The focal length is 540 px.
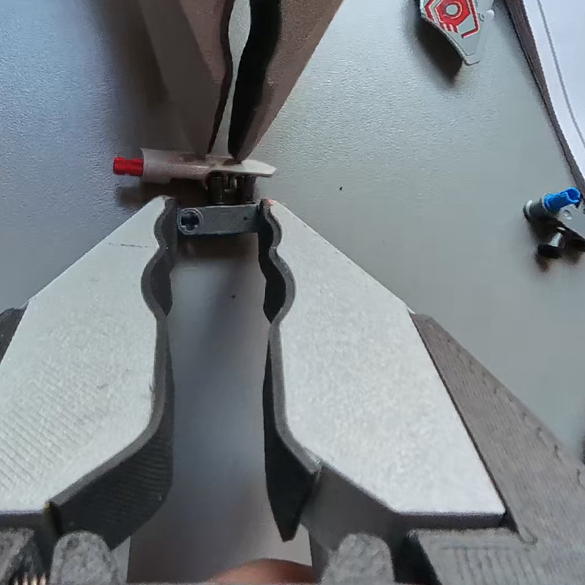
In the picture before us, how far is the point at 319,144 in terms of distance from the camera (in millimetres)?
169

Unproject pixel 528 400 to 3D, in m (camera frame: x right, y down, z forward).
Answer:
(0.067, 0.031, 0.174)

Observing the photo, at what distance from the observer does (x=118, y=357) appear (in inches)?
3.26

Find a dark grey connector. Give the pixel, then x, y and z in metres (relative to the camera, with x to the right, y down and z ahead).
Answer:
(217, 218), at (-0.022, -0.020, 0.145)

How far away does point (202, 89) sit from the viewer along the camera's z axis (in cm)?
12.9

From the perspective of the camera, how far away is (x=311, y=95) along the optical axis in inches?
6.73

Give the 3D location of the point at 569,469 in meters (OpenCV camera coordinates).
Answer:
(0.034, 0.022, 0.076)

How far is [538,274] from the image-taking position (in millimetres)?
184

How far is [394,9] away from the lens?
187 mm

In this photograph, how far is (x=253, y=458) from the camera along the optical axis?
0.145m

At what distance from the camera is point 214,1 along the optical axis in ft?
0.381
